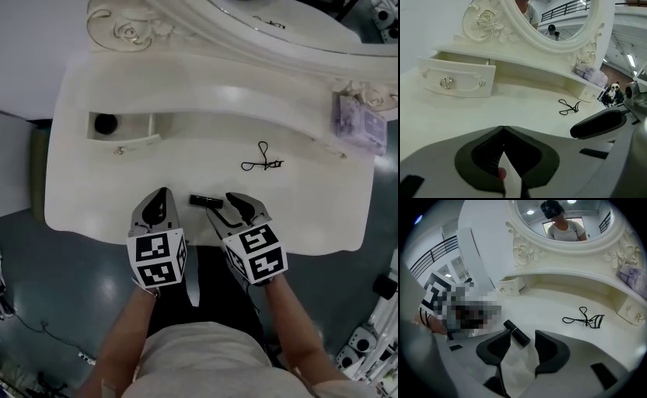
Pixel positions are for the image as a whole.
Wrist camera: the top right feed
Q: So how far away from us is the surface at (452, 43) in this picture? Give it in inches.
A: 7.7 inches
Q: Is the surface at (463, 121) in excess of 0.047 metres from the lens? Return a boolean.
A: true
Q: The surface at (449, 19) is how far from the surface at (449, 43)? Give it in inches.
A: 4.0 inches
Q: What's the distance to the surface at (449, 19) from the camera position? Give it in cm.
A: 15.7 centimetres
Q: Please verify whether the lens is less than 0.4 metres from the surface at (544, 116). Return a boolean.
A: true
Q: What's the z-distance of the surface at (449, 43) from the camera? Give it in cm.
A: 19.6 centimetres
